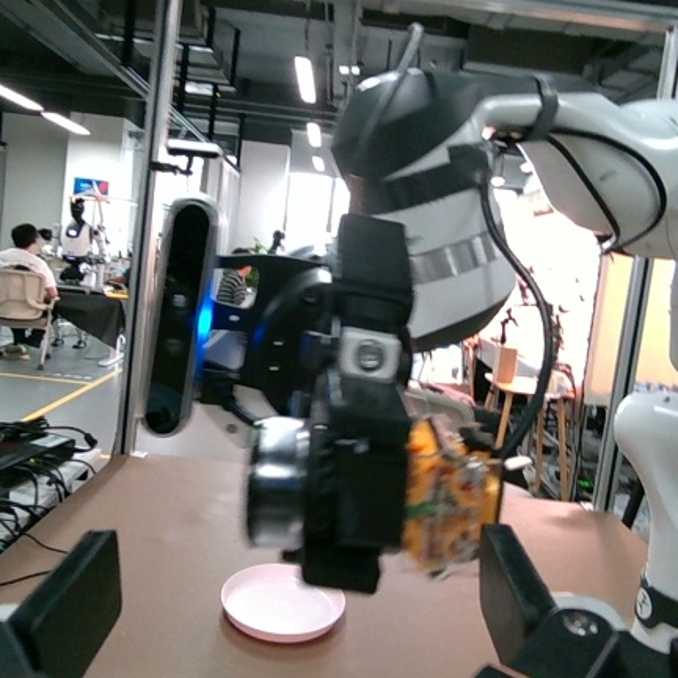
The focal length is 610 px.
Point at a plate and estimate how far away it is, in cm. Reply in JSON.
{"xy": [267, 600], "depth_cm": 89.6}
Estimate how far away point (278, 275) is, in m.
0.29
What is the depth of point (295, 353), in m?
0.28
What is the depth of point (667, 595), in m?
0.78
